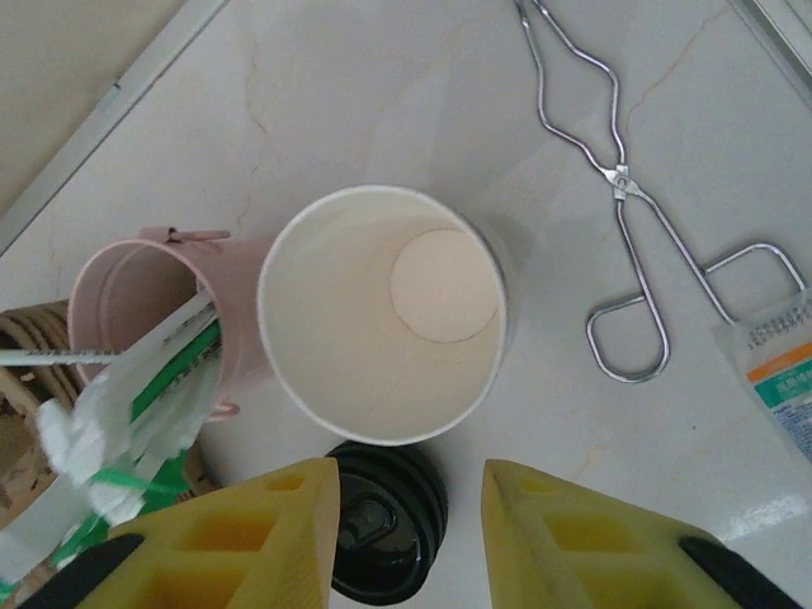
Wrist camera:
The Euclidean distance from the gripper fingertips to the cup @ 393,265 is 21.0 cm.
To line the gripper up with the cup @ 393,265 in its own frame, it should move 0.9 cm left and 4.0 cm down.
